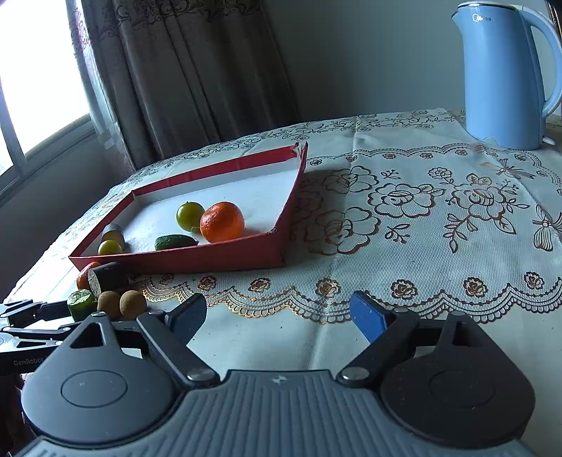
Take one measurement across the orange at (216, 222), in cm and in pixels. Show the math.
Physical size ≈ 4.4 cm
Edges: (199, 226), (243, 217)
Size in pixels = √((243 - 199)² + (226 - 217)²) = 45 px
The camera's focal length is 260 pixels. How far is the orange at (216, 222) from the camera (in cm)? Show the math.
Distance from the camera = focal length × physical size / size in pixels = 260 × 4.4 / 45 = 25.4 cm
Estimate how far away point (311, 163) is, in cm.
36.9
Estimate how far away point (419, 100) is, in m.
0.84
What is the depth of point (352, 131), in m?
0.45
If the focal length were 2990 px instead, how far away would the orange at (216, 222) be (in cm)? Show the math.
Distance from the camera = focal length × physical size / size in pixels = 2990 × 4.4 / 45 = 292.4 cm
